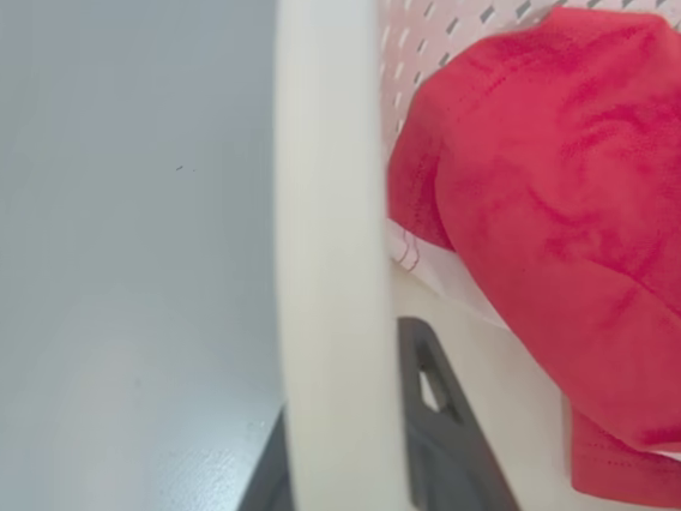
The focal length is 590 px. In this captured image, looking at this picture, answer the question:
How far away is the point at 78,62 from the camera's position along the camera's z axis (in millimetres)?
375

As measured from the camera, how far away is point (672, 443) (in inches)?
7.55

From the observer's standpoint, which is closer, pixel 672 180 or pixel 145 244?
pixel 672 180

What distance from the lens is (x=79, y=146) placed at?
0.368 meters

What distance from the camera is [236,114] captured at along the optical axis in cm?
37.4

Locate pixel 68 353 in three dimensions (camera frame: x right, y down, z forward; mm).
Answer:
(-156, 57, 350)

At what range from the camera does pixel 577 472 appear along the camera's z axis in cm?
20.8

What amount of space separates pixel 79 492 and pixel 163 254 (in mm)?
143

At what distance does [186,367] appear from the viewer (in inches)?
13.80

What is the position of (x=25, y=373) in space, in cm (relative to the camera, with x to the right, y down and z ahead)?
(-18.0, 6.8, 34.8)

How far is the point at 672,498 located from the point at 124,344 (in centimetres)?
29.0

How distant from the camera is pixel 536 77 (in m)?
0.208

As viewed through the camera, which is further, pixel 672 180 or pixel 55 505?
pixel 55 505

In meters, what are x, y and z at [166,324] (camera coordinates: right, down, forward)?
(-0.102, 0.041, 0.354)

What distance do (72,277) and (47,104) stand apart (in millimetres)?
105

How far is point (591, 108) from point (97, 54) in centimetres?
29.5

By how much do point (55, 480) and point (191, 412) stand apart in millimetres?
84

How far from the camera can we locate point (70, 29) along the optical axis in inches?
14.84

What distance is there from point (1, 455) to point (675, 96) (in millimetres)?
380

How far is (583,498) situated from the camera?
212 mm

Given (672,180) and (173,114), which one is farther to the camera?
(173,114)
